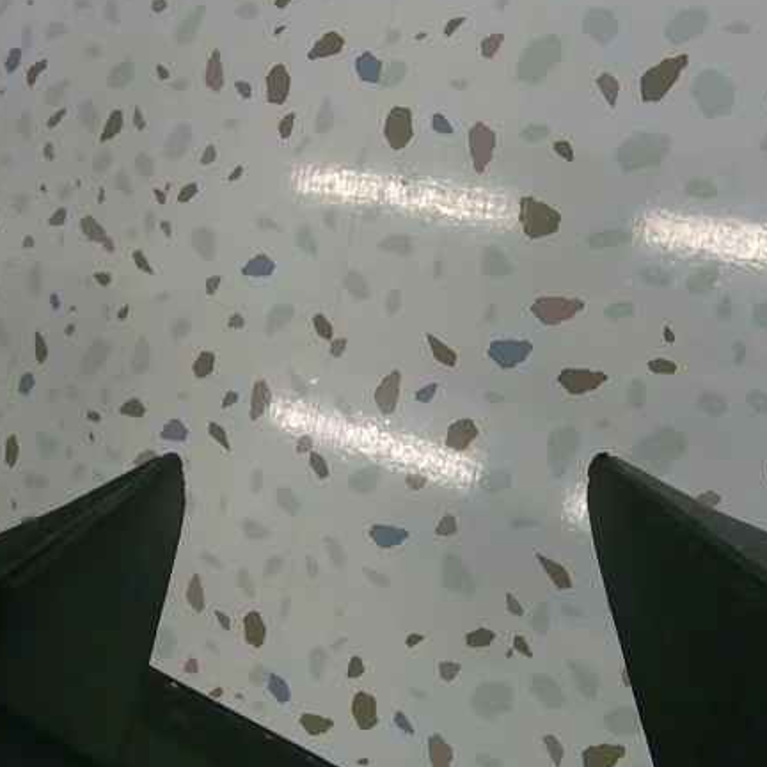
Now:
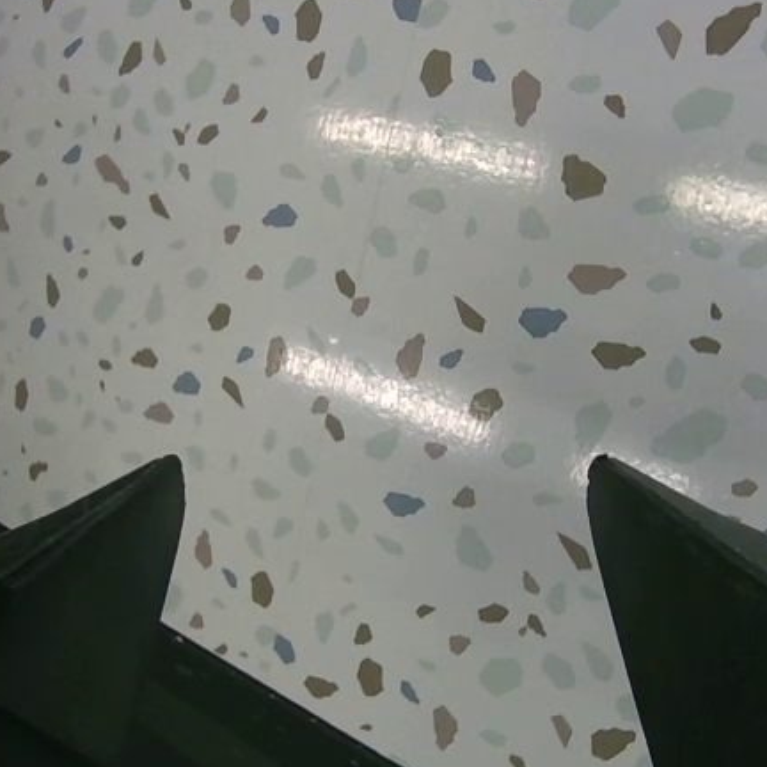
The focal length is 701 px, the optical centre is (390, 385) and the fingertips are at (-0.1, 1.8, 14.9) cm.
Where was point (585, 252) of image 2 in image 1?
[545, 286]
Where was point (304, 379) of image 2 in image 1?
[287, 419]
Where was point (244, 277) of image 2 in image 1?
[226, 325]
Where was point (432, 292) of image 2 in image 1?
[405, 330]
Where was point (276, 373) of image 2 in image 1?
[260, 416]
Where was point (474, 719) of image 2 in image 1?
[469, 745]
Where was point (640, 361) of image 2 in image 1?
[603, 384]
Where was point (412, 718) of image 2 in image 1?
[408, 748]
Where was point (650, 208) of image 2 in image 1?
[602, 242]
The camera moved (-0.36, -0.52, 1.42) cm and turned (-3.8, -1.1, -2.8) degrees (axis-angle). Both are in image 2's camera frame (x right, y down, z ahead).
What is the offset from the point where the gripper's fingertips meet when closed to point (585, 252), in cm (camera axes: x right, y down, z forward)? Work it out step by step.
Same point in image 1: (545, 286)
Lens distortion: small
With the camera's turn undone = (545, 286) rotated by (3.8, 1.1, 2.8) degrees = (567, 246)
Parallax in x = 567 - 585 = -18 px
Pixels from centre = 567 - 390 = 177 px
Depth = (focal length * move right - pixels from centre * move ahead) / parallax = (701 * (-0.36) - 177 * 1.42) / (-18) = (-252.36 - 251.34) / (-18) = -503.7 / (-18) = 28.0 cm
Right of the camera = (x - centre x) * depth / focal length = (585 - 390) * 28.0 / 701 = 7.8 cm
Down from the camera = (y - centre y) * depth / focal length = (252 - 385) * 28.0 / 701 = -5.3 cm
Offset = (right, down, depth) - fingertips = (7.8, -5.3, 28.0) - (-0.1, 1.8, 14.9) = (7.9, -7.1, 13.1) cm
Would closing now pinch that exact spot? no
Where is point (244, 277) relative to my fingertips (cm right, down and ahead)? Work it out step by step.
Same point in image 1: (226, 325)
Lens distortion: small
With the camera's turn undone = (226, 325) rotated by (3.8, 1.1, 2.8) degrees = (243, 271)
Parallax in y = 271 - 277 = -6 px, too small to triangulate
Estimated depth: about 34.4 cm
Right of the camera = (x - centre x) * depth / focal length = (244 - 390) * 34.4 / 701 = -7.2 cm
Down from the camera = (y - centre y) * depth / focal length = (277 - 385) * 34.4 / 701 = -5.3 cm
Offset = (right, down, depth) - fingertips = (-7.2, -5.3, 34.4) - (-0.1, 1.8, 14.9) = (-7.1, -7.1, 19.5) cm
Would closing now pinch that exact spot? no
